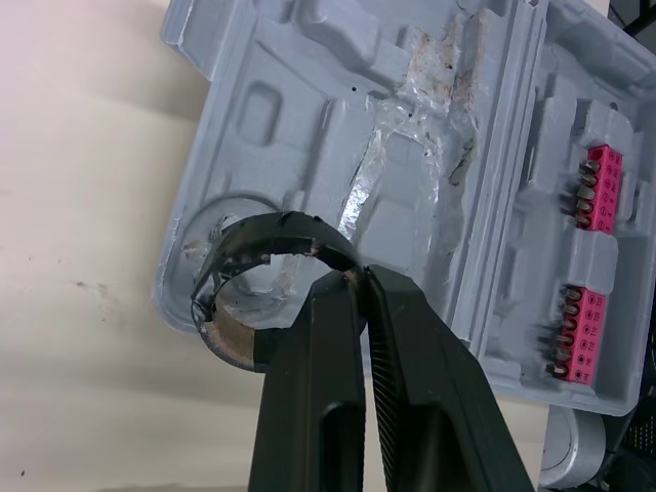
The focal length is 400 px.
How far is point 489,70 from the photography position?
0.188 m

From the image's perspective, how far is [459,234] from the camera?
0.182 metres

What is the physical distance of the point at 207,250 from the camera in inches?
5.53

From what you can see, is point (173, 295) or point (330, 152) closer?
point (173, 295)

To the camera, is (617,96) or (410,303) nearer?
(410,303)

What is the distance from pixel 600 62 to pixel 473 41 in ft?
0.283

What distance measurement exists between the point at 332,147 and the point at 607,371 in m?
0.193

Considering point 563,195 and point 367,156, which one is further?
point 563,195

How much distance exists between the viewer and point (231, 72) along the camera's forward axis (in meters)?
0.136

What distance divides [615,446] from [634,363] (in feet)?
0.452

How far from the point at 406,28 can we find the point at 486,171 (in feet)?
0.242

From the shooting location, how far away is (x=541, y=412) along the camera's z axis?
0.212m

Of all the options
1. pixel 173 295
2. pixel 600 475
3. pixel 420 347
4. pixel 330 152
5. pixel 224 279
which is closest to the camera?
pixel 420 347

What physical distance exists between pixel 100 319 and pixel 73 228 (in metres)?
0.033

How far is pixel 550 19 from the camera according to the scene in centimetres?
19.9

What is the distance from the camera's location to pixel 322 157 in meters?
0.158

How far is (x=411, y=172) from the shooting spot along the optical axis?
0.177 meters

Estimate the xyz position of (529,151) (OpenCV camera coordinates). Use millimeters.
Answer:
(100, -46, 194)

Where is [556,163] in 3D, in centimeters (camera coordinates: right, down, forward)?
(11.4, -4.0, 19.4)

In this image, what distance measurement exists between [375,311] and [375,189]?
98 millimetres

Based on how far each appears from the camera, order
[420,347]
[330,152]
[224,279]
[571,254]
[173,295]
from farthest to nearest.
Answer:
[571,254] → [330,152] → [173,295] → [224,279] → [420,347]

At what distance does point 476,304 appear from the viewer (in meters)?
0.179

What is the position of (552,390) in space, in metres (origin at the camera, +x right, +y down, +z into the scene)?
(0.110, 0.069, 0.191)
